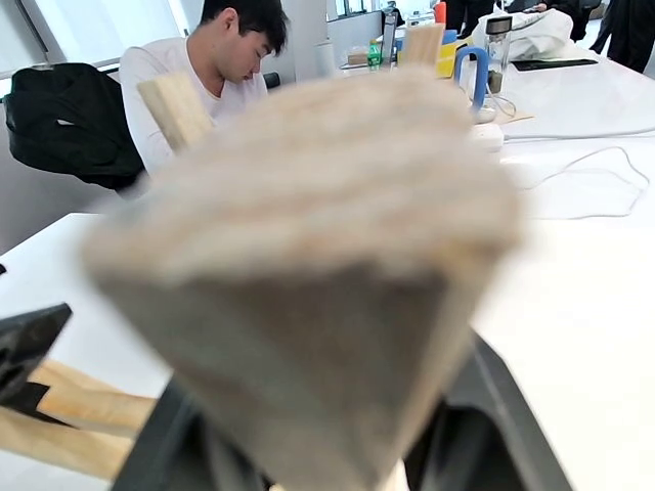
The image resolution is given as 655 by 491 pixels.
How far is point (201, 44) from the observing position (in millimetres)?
920

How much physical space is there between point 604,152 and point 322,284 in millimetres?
702

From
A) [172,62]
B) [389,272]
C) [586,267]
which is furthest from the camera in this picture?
[172,62]

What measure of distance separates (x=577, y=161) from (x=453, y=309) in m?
0.64

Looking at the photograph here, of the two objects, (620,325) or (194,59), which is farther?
(194,59)

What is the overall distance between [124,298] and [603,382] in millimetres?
313

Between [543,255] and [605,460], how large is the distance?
0.22 metres

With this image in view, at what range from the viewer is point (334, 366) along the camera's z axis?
49mm

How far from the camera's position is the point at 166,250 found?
42 mm

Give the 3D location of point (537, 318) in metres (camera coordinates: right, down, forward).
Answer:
(0.189, 0.055, 0.289)

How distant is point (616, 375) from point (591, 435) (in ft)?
0.19

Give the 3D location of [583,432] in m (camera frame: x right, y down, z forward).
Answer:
(0.170, 0.117, 0.210)

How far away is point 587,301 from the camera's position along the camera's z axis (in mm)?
295

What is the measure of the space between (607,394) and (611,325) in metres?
0.07

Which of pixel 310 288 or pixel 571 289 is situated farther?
pixel 571 289

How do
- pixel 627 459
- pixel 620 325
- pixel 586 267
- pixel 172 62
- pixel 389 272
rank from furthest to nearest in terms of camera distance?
pixel 172 62
pixel 586 267
pixel 620 325
pixel 627 459
pixel 389 272

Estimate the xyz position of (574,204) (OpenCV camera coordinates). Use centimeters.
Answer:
(33.0, -7.6, 42.6)

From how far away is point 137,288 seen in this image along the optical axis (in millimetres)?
41

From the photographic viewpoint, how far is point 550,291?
312 mm

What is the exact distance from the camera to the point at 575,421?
21.6 centimetres

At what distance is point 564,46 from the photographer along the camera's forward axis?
3.651ft

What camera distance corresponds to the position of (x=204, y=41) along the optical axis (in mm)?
916

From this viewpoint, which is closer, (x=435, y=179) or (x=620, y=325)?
(x=435, y=179)
